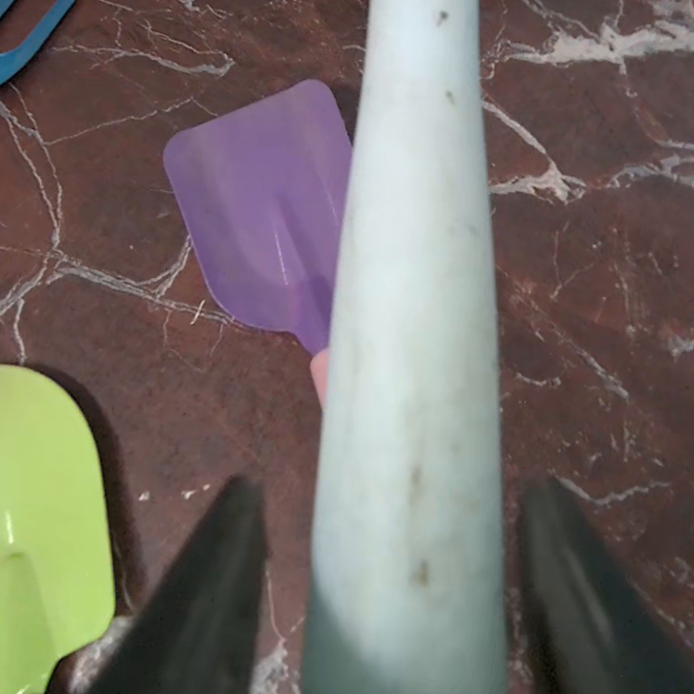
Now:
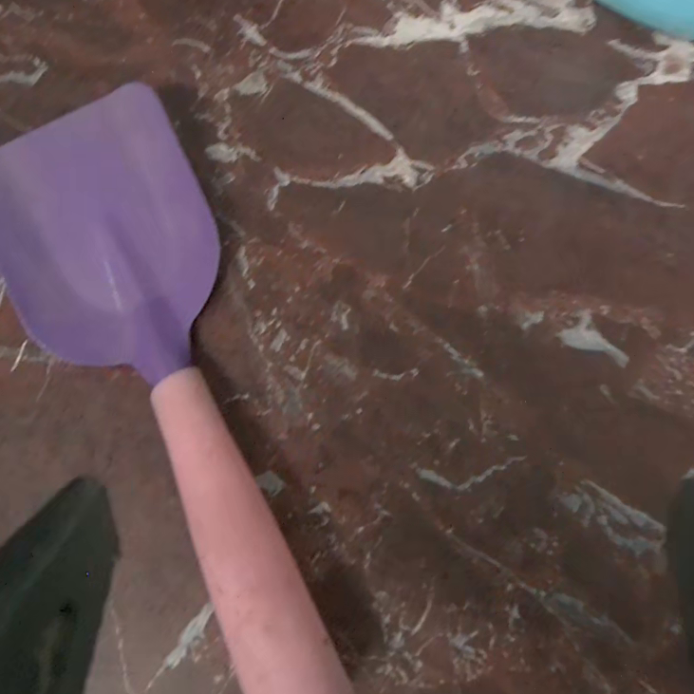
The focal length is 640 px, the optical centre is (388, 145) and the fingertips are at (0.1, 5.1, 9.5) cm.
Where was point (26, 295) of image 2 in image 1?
[210, 259]
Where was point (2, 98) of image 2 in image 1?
[196, 86]
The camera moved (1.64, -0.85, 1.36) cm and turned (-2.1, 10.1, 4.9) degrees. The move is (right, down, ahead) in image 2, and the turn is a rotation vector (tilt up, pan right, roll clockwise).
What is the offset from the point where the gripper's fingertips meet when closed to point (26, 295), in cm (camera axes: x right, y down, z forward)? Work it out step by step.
Same point in image 1: (210, 259)
Lens distortion: small
Without the rotation = (210, 259) rotated by (2.1, -10.1, -4.9) degrees = (93, 262)
Shift in x = 93 - 26 = 67 px
Pixels from centre = 93 - 388 = -295 px
Depth = (focal length · move right - pixels from centre · move ahead) / shift = (640 · 1.64 - (-295) · 1.36) / 67 = (1049.6 - (-401.2)) / 67 = 1450.8 / 67 = 21.7 cm
Right of the camera ≈ -12.3 cm
Down from the camera ≈ 4.7 cm
From the fingertips = (right, down, depth) - fingertips = (-12.3, 4.7, 21.7) - (0.1, 5.1, 9.5) = (-12.4, -0.4, 12.2) cm
Would closing now pinch that exact spot? no
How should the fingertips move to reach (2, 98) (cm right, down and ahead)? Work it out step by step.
Same point in image 1: (196, 86)
Lens distortion: small
Without the rotation = (196, 86) rotated by (2.1, -10.1, -4.9) degrees = (58, 80)
Shift in x = 58 - 2 = 56 px
Pixels from centre = 58 - 388 = -330 px
Depth = (focal length · move right - pixels from centre · move ahead) / shift = (640 · 1.64 - (-330) · 1.36) / 56 = (1049.6 - (-448.8)) / 56 = 1498.4 / 56 = 26.8 cm
Right of the camera ≈ -16.2 cm
Down from the camera ≈ -1.8 cm
From the fingertips = (right, down, depth) - fingertips = (-16.2, -1.8, 26.8) - (0.1, 5.1, 9.5) = (-16.3, -6.9, 17.3) cm
Would closing now pinch that exact spot? no
